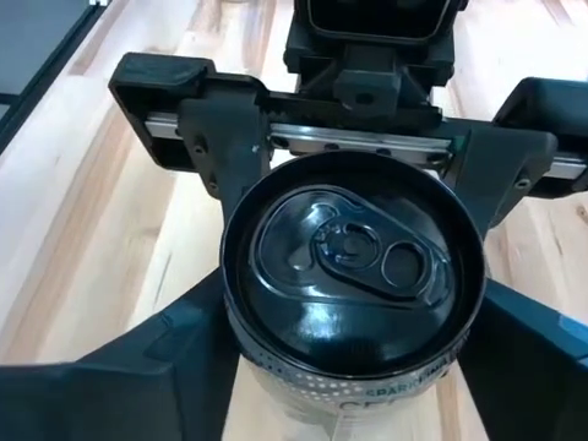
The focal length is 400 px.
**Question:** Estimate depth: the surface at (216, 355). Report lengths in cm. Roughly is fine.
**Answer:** 8 cm

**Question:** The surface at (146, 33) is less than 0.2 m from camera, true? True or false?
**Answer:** false

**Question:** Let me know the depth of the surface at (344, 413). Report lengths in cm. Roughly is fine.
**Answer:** 8 cm

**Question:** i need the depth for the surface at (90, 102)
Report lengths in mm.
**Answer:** 359 mm

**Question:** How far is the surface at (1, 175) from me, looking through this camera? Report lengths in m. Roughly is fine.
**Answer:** 0.31 m

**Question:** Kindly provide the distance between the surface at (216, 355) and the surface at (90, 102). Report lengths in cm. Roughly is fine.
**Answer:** 35 cm

